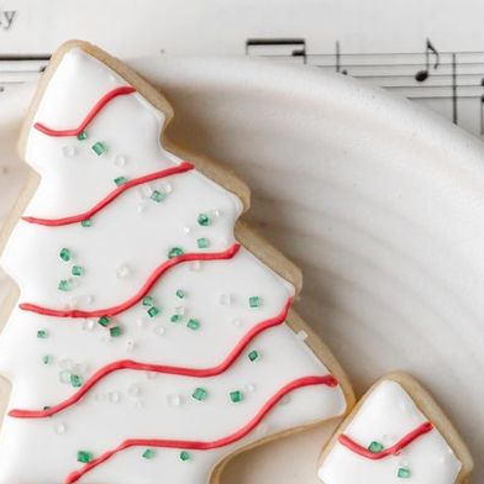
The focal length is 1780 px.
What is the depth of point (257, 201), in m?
0.363
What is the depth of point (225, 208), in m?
0.347
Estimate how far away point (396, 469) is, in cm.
34.9
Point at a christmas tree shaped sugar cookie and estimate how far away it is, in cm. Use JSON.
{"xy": [142, 310], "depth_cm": 34.8}
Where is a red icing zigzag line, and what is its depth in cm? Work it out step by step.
Position in the image: (157, 367)
Endpoints: (9, 414), (285, 317)
Size in pixels = √((285 - 9)² + (414 - 317)²) = 293 px
True size ≈ 5.7 cm
Depth = focal length × true size / size in pixels = 1780 × 5.7 / 293 = 34.6 cm
